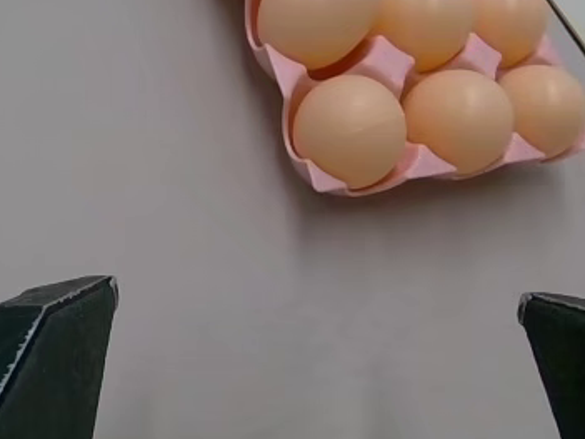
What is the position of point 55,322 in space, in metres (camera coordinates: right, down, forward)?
(-0.028, 0.012, 0.075)

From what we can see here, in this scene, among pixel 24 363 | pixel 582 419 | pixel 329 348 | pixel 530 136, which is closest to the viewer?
pixel 24 363

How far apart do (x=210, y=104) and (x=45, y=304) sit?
0.186m

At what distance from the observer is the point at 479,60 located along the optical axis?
0.265 meters

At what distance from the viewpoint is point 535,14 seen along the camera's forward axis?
27.8 centimetres

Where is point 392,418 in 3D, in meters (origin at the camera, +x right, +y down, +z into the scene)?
(0.032, 0.063, 0.205)

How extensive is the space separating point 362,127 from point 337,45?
36 mm

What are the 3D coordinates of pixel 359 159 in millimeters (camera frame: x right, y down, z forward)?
(22, -20, 221)

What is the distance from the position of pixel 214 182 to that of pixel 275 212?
24 millimetres

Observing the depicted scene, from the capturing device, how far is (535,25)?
278 millimetres

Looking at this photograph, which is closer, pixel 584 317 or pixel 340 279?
pixel 584 317

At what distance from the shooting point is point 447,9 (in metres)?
0.255

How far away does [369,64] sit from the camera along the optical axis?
24.6 centimetres

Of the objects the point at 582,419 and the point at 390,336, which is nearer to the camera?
the point at 582,419

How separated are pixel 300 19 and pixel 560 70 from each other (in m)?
0.112

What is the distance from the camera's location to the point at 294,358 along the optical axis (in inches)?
8.10

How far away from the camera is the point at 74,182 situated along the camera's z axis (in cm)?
21.4

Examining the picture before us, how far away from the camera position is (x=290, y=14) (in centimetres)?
23.3

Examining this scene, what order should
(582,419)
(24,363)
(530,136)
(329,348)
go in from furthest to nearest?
(530,136)
(329,348)
(582,419)
(24,363)

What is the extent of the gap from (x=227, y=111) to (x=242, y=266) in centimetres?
6.8

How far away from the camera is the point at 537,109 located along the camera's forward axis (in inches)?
10.16

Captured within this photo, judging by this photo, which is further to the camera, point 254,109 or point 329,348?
point 254,109
